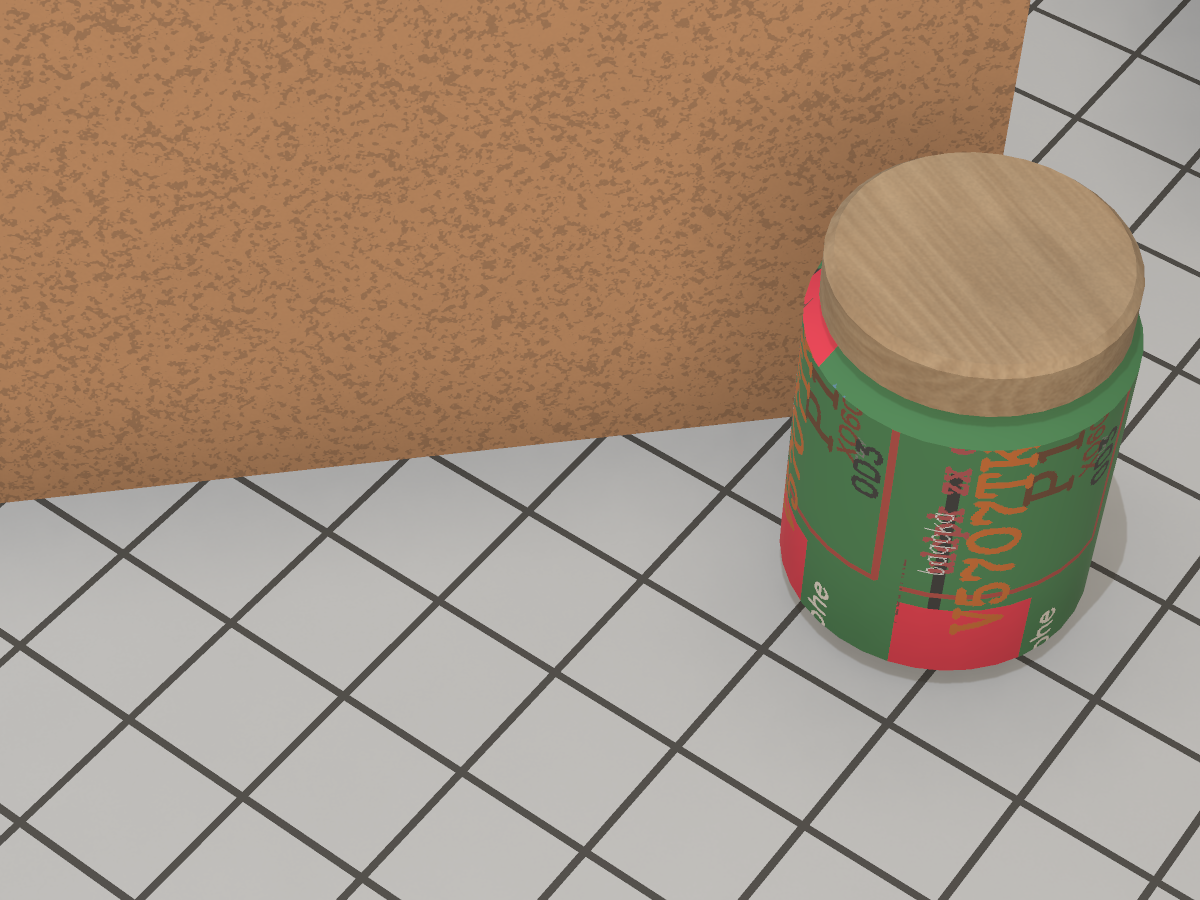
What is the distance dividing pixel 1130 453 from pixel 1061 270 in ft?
0.370

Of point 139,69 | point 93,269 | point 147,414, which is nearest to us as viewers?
point 139,69

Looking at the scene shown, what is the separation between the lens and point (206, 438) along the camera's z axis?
600 mm

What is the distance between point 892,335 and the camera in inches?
19.97

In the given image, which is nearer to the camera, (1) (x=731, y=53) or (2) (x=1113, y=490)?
(1) (x=731, y=53)

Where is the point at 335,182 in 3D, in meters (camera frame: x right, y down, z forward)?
(-0.056, -0.057, 0.546)

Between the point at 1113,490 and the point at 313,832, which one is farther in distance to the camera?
the point at 1113,490

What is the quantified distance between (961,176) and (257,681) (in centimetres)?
18.9

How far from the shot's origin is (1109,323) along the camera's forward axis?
0.510 metres

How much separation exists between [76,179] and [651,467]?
15.7 cm

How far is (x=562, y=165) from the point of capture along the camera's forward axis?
553mm

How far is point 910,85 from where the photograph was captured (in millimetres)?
551

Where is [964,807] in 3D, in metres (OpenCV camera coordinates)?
(0.078, 0.077, 0.553)

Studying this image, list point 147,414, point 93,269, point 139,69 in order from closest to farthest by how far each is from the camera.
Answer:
point 139,69 → point 93,269 → point 147,414

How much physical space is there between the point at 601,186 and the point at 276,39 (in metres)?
0.082

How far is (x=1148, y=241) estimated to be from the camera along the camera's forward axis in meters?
0.668

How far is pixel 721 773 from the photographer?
21.98 inches

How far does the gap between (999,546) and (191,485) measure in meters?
0.194

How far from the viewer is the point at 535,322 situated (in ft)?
1.929

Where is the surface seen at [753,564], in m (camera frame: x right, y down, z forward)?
(0.035, 0.026, 0.596)

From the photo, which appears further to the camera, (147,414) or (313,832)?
(147,414)

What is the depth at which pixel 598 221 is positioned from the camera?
567mm

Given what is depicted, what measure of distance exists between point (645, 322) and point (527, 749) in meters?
0.103
